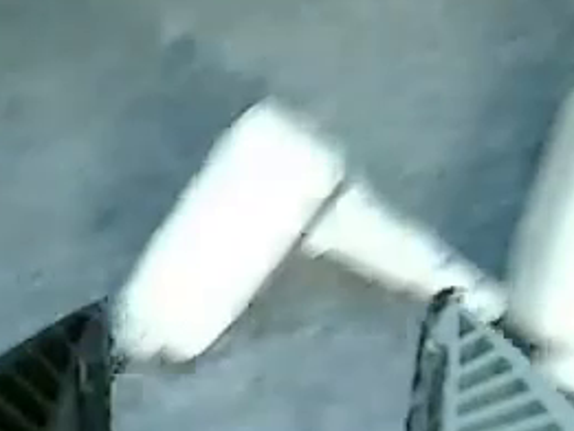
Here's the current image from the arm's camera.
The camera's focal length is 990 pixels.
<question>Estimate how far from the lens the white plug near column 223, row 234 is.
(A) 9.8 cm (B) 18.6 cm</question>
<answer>B</answer>
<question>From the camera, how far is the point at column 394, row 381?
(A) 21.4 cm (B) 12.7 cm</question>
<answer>A</answer>
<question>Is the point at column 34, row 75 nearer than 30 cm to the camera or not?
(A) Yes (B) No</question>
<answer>A</answer>
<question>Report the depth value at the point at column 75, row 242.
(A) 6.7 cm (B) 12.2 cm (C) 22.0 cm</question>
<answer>C</answer>
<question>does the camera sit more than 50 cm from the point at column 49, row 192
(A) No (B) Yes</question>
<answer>A</answer>
